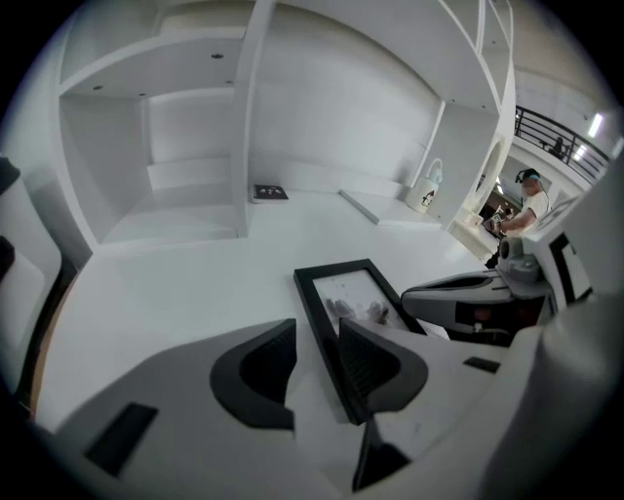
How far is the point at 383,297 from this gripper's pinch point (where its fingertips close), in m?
0.091

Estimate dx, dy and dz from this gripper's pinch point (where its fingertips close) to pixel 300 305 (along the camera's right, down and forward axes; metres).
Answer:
(-0.022, 0.002, 0.034)

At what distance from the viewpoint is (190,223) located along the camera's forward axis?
0.185 m

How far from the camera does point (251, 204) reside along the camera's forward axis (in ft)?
0.931

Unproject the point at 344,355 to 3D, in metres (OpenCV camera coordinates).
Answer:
(0.021, 0.074, 0.090)

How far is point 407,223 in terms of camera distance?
15.19 inches

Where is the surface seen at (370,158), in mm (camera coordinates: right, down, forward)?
(199, -325, 454)

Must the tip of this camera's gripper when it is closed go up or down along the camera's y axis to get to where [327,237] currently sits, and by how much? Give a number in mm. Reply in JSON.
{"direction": "up", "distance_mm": 75}

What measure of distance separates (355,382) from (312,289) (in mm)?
92

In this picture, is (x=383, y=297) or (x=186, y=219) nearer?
(x=383, y=297)

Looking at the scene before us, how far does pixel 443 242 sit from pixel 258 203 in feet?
1.798

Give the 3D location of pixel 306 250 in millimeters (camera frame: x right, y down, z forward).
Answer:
(-11, 0, 212)

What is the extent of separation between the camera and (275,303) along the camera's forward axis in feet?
0.456

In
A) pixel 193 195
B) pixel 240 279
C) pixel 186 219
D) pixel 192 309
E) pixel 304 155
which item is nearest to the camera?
pixel 192 309

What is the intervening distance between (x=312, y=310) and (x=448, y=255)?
0.425 meters

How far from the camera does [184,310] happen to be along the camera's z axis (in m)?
0.106

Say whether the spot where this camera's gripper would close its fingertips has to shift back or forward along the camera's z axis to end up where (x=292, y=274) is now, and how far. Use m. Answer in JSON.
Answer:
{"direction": "forward", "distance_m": 0.062}

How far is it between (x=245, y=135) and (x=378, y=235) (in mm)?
289

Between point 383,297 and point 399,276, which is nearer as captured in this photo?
point 383,297

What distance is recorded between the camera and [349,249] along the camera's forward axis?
0.777ft

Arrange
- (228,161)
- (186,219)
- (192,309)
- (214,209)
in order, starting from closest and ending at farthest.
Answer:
(192,309)
(186,219)
(214,209)
(228,161)

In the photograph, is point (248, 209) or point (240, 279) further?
point (248, 209)

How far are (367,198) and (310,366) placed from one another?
18.58 inches

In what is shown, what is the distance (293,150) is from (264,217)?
245 millimetres

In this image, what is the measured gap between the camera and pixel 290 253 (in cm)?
19.9

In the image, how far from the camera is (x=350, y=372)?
7.9cm

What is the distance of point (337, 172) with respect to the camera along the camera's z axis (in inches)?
16.72
